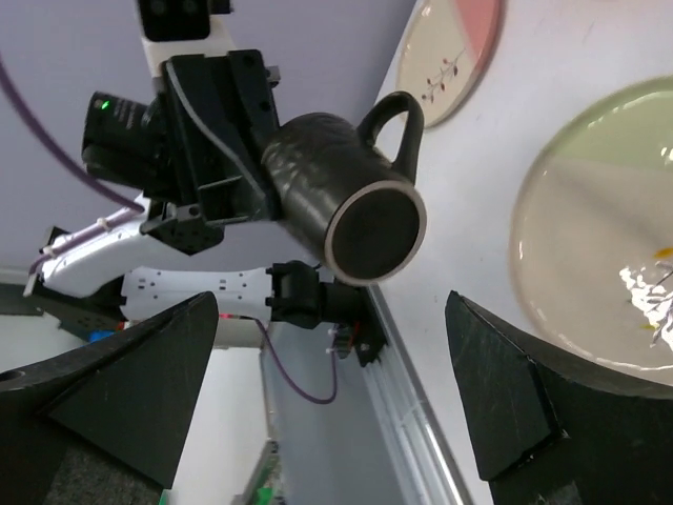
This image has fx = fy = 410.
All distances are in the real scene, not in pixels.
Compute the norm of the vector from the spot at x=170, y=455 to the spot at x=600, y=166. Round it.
Approximately 34 centimeters.
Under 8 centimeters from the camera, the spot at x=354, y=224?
No.
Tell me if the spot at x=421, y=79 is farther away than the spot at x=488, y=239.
Yes.
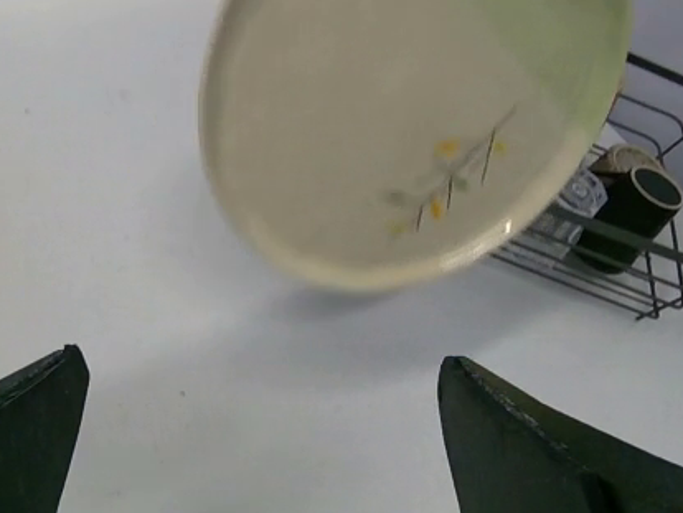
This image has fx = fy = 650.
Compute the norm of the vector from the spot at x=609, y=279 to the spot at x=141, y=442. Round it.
Approximately 41 centimeters.
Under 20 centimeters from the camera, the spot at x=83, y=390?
Yes.
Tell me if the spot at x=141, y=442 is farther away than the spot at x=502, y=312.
No.
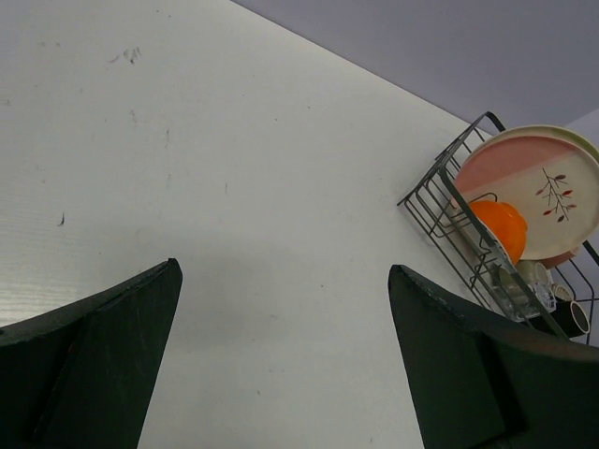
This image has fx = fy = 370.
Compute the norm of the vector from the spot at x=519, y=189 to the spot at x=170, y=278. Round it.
Approximately 58 centimeters.
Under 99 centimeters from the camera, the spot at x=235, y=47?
Yes.
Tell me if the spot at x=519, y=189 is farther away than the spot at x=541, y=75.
No.
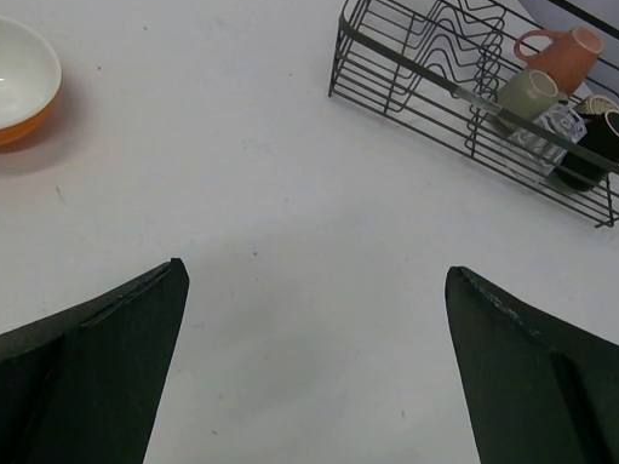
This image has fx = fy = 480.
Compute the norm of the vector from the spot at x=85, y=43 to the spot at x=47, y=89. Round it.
Approximately 10 centimeters.
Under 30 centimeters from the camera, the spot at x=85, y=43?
No.
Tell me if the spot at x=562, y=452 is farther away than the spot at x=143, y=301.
No.
